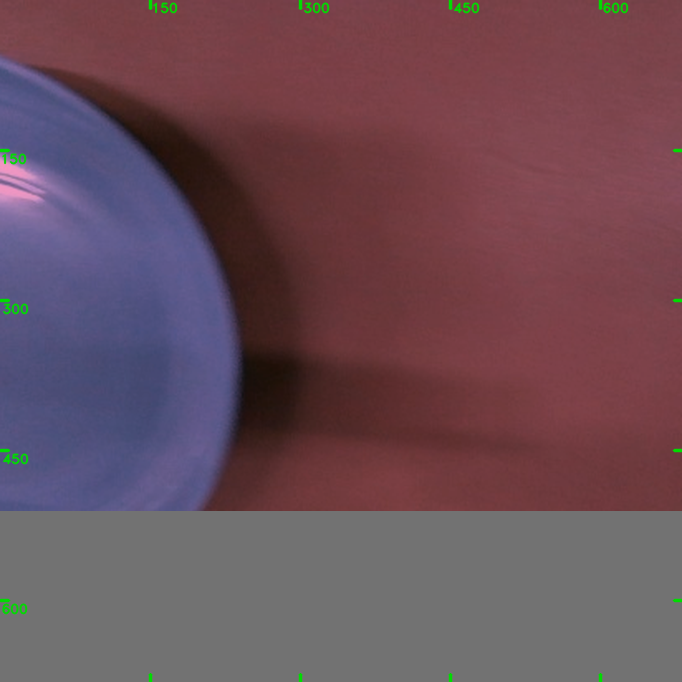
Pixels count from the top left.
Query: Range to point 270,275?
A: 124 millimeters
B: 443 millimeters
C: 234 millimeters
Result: C
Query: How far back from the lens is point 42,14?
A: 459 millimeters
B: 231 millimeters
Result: B
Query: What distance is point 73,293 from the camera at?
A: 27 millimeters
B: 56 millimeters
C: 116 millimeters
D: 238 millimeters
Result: D
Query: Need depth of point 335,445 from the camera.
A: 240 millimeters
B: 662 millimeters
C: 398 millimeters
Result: A
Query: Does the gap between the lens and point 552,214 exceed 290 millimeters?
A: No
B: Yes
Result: A
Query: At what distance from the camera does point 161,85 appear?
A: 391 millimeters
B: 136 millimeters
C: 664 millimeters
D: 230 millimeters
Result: D
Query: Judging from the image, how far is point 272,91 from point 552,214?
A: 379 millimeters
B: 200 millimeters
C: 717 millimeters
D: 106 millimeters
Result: D
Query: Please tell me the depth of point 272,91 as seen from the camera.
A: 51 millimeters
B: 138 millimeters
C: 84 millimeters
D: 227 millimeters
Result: D
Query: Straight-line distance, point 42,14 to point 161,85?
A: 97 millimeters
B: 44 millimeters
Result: B
